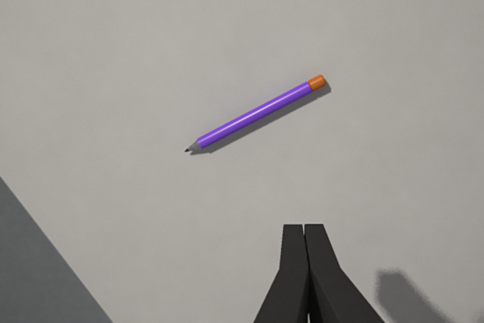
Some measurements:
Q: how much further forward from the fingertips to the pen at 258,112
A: ~92 mm
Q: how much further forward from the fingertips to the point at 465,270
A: ~97 mm
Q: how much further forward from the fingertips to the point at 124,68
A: ~100 mm
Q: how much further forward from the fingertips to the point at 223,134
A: ~92 mm
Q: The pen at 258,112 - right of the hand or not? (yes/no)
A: no
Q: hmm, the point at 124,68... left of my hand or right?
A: left
